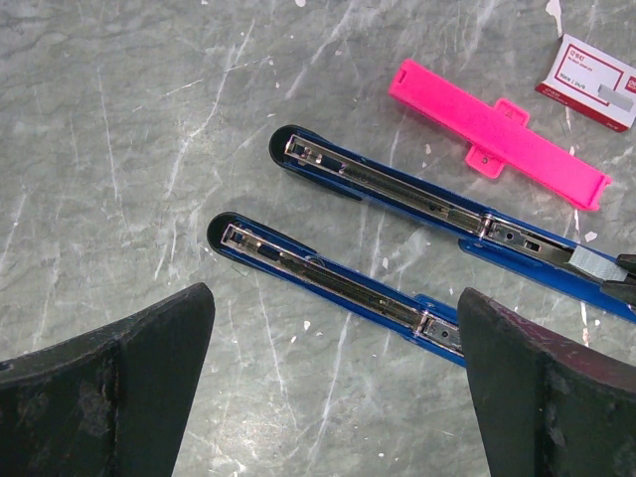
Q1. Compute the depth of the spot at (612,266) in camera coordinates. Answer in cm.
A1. ~24cm

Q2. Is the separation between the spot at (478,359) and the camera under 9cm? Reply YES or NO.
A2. NO

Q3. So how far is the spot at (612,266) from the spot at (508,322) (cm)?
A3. ~19cm

